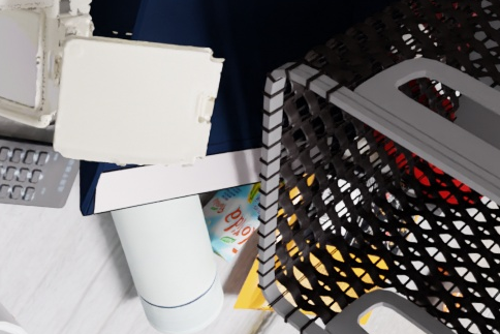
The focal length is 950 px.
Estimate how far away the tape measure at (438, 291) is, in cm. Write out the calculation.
Opposite edges: (453, 272), (436, 317)
Physical size parallel to the image plane ≈ 5.5 cm
Apparent size = √((453 − 436)² + (317 − 272)²) = 48 px
Depth = focal length × physical size ÷ apparent size = 950 × 5.5 ÷ 48 = 108.9 cm
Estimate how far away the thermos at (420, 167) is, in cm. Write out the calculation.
Opposite edges: (422, 79), (448, 205)
Physical size parallel to the image plane ≈ 12.1 cm
Apparent size = √((448 − 422)² + (205 − 79)²) = 129 px
Depth = focal length × physical size ÷ apparent size = 950 × 12.1 ÷ 129 = 89.1 cm
